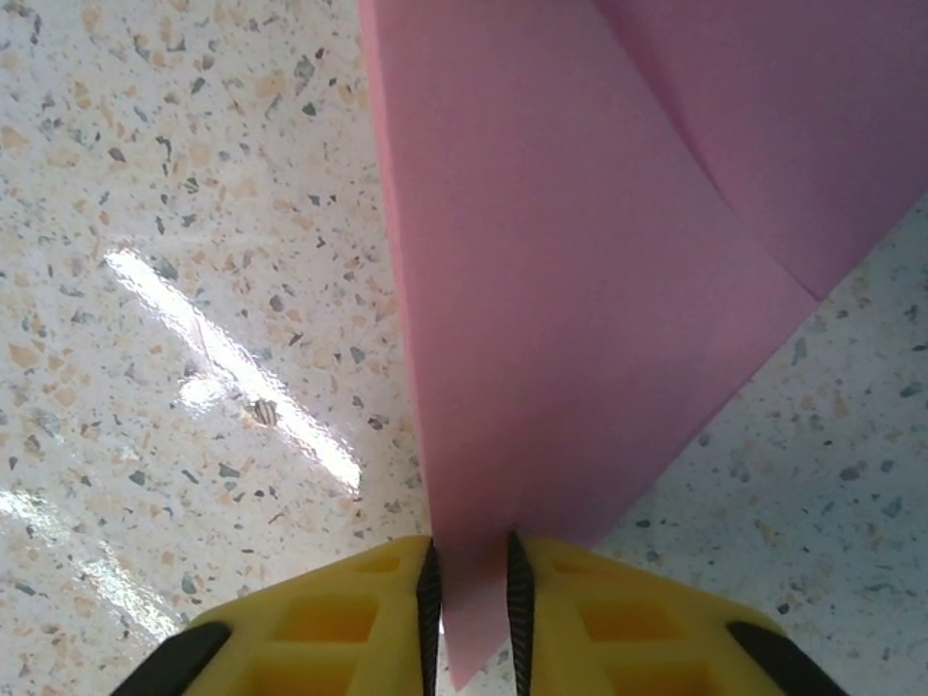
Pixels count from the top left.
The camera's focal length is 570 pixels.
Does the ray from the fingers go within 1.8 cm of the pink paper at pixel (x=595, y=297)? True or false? False.
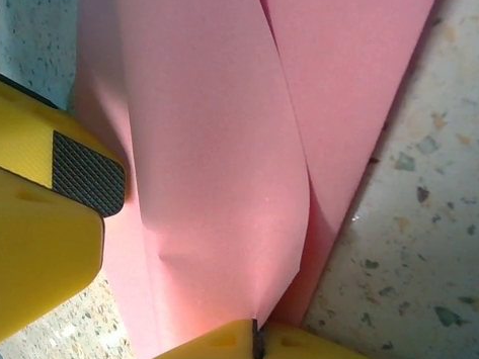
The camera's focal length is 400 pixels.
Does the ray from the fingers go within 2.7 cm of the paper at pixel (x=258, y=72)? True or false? False.
